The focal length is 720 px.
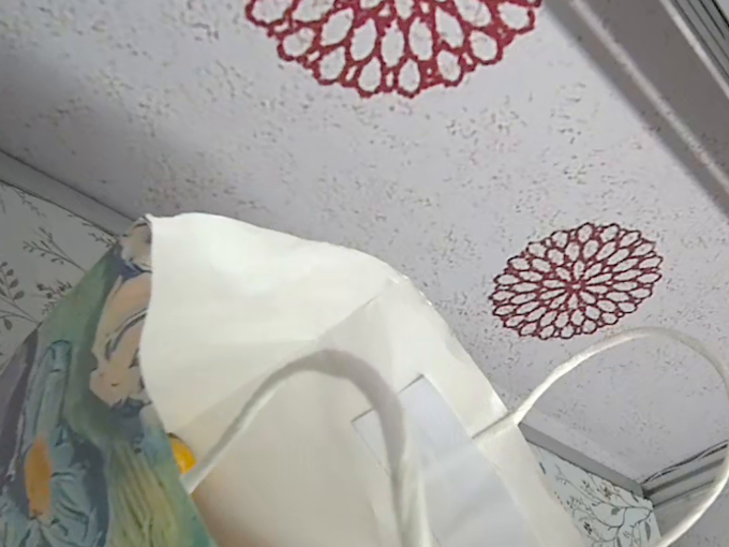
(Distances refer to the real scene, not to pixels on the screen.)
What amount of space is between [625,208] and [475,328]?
0.639 ft

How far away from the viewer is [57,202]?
1.745 ft

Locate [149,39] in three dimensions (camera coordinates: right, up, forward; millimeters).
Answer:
(-135, 139, 480)

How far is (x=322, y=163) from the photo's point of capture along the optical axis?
56.4 centimetres

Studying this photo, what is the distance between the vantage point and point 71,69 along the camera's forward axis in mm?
491

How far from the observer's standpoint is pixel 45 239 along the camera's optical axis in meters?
0.500

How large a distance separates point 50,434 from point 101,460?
2.9 centimetres

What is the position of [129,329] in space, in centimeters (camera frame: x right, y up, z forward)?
(-5.7, -1.3, 18.3)

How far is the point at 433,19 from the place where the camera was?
483 mm

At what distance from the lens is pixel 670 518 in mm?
1002

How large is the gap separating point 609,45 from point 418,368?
0.324 metres

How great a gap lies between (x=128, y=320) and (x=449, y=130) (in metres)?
0.401

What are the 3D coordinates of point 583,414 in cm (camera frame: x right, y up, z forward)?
(27.4, -16.5, 87.1)

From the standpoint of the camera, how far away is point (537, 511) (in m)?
0.279

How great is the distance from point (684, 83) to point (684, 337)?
301 mm

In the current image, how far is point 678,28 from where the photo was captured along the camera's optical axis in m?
0.493

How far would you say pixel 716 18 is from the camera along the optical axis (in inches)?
13.99

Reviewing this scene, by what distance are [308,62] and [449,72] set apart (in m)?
0.099
